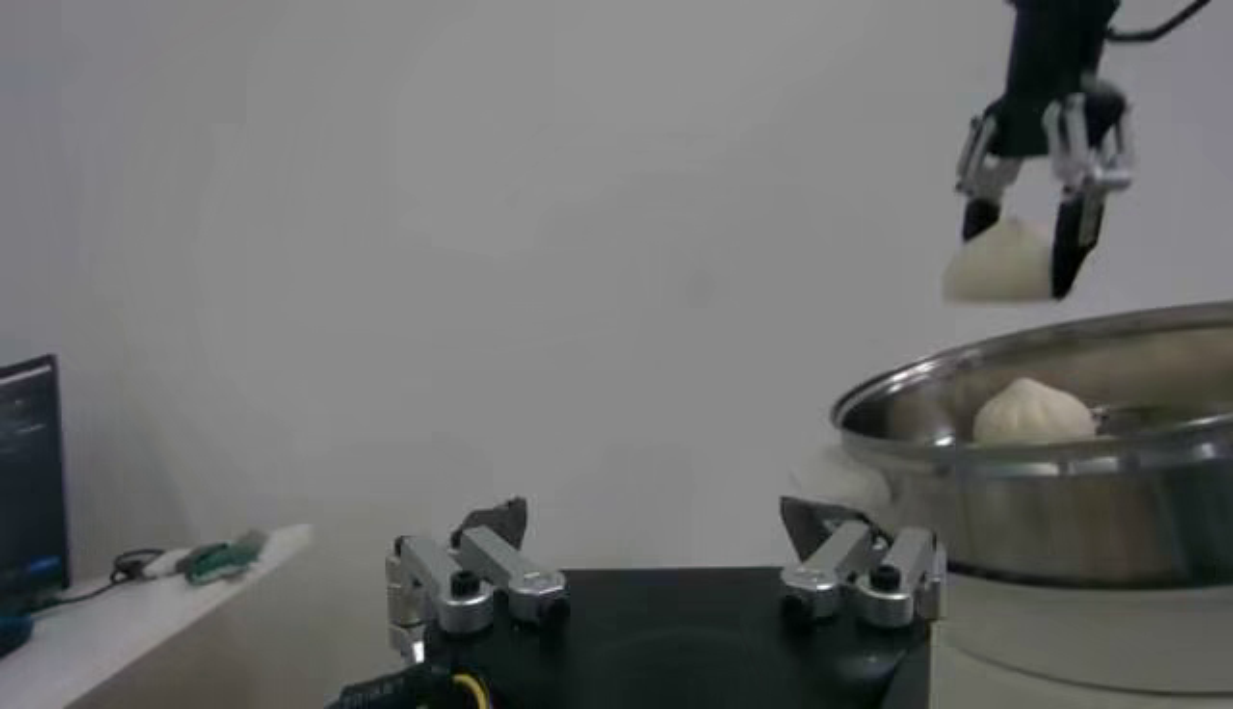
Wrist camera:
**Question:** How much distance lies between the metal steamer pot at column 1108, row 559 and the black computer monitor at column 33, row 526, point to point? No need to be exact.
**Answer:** 92 centimetres

